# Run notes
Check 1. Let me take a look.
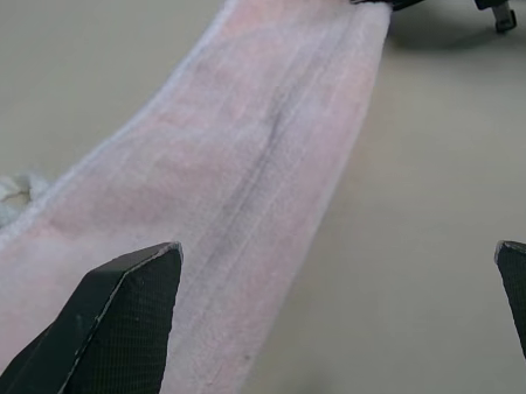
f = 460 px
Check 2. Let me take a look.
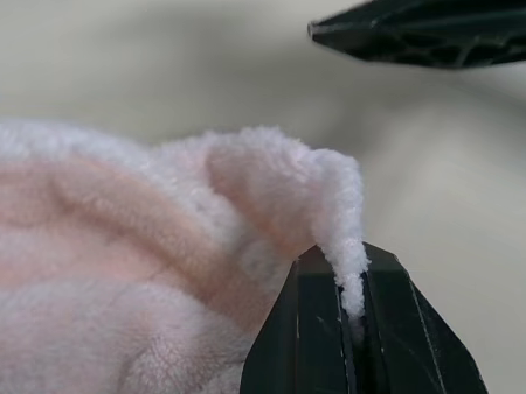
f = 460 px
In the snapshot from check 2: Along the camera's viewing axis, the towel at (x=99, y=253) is 10.4 cm out.
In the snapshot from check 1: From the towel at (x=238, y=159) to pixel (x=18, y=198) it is 9.9 cm.
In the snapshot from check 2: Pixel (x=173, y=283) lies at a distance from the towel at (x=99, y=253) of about 1.7 cm.
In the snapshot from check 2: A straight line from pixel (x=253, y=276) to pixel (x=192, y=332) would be 1.8 cm long.
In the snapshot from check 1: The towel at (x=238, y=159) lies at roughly 19.7 cm from the camera.
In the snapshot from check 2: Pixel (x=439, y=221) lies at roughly 17.8 cm from the camera.
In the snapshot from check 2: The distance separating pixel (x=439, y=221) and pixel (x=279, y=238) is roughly 9.9 cm.
